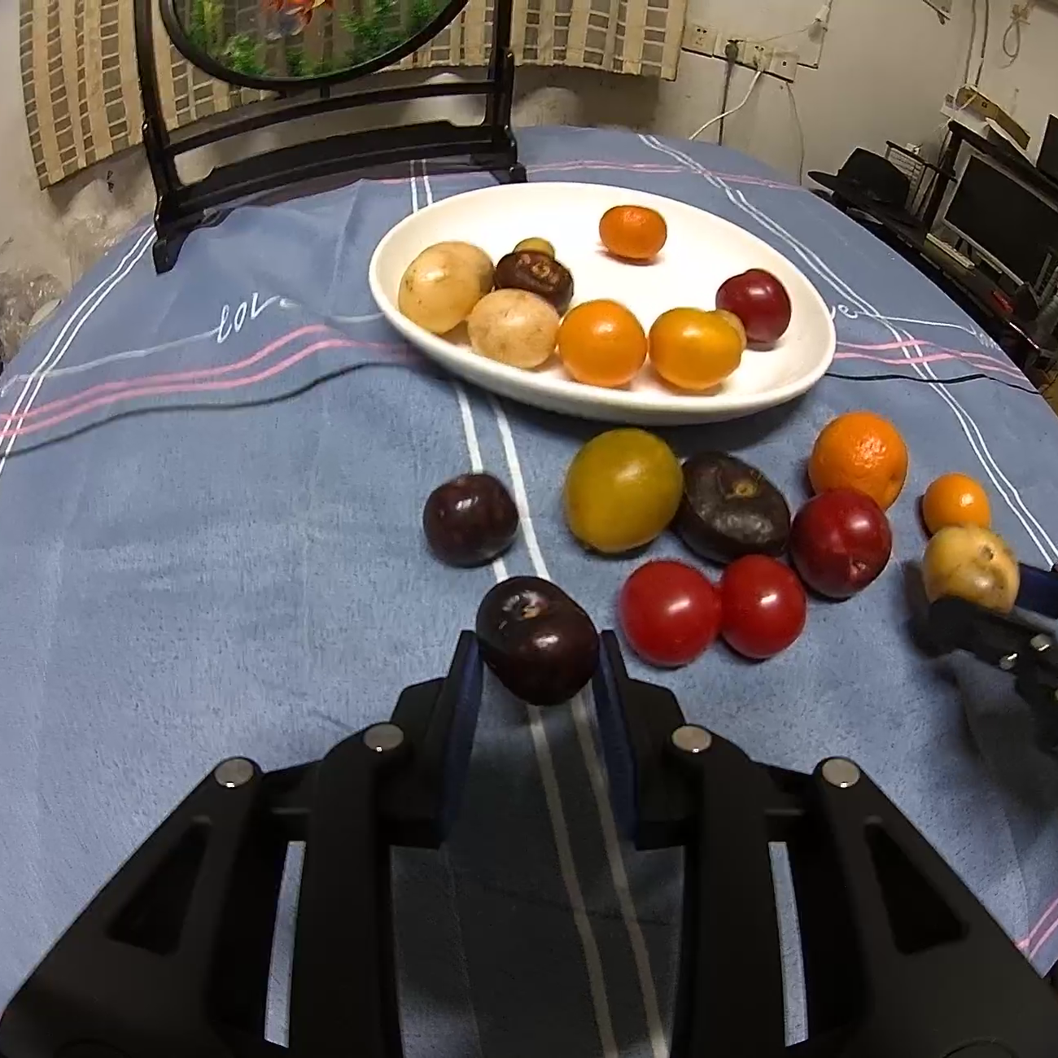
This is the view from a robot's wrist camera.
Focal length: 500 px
check: width of the small round dark purple fruit at pixel (x=469, y=516) < 12mm? Answer yes or no. No
Looking at this photo, what's the depth of the white oval plate? Give it in millimetres. 299
